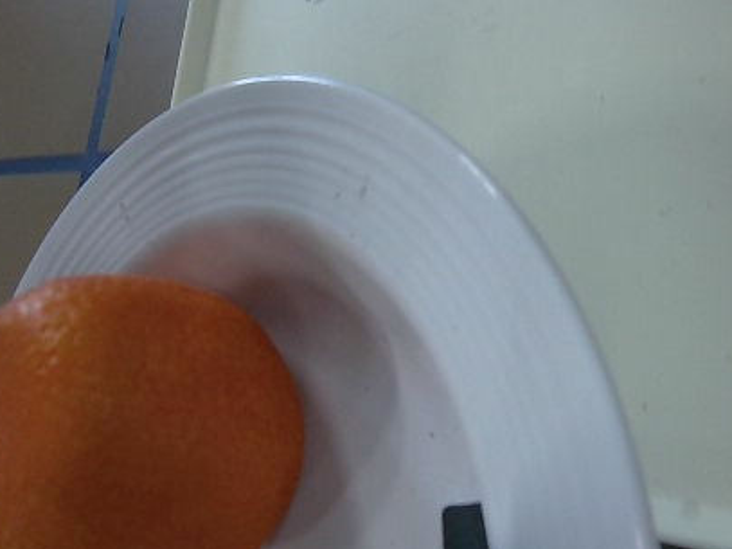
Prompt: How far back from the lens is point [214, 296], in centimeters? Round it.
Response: 19

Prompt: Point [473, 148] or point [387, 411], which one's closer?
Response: point [387, 411]

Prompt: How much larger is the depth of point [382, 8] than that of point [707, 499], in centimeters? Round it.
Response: 11

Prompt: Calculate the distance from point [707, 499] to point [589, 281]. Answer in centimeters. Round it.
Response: 7

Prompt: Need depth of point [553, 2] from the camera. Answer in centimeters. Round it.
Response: 27

